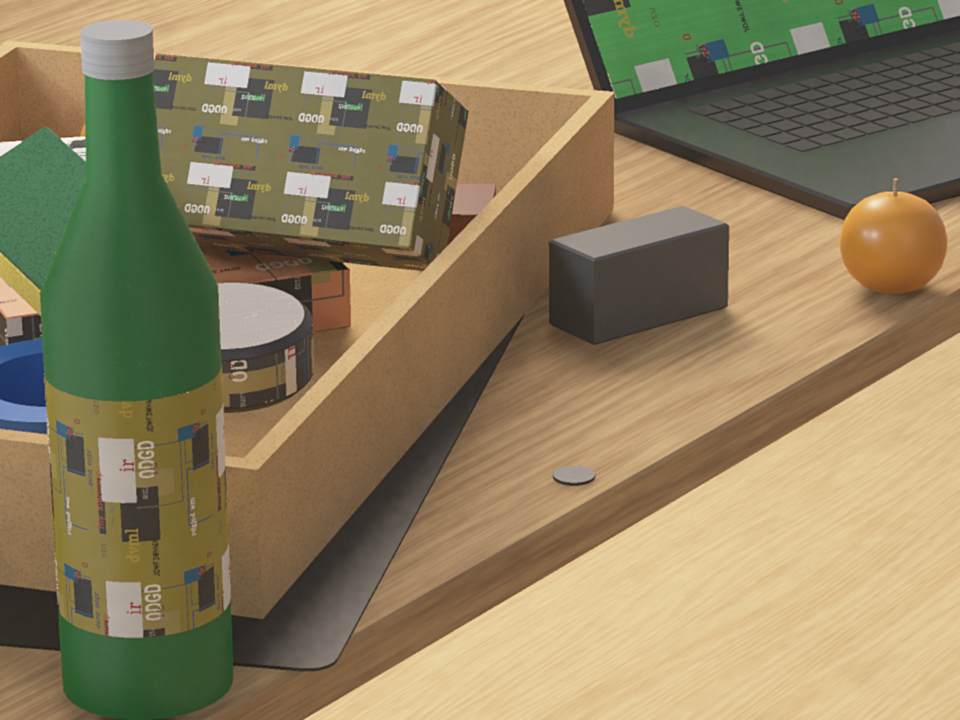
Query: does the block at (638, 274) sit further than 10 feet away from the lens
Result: Nope.
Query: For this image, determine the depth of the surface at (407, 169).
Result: Its depth is about 6.3 feet.
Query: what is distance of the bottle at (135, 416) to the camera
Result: I'd say 4.9 feet.
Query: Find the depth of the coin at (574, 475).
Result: Its depth is about 5.9 feet.
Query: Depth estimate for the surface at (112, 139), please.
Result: 4.8 feet.
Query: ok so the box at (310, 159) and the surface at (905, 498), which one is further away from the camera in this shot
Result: It's the surface at (905, 498).
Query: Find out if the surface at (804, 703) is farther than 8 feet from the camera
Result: Yep.
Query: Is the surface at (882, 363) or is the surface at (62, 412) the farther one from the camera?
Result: The surface at (882, 363), I'd say.
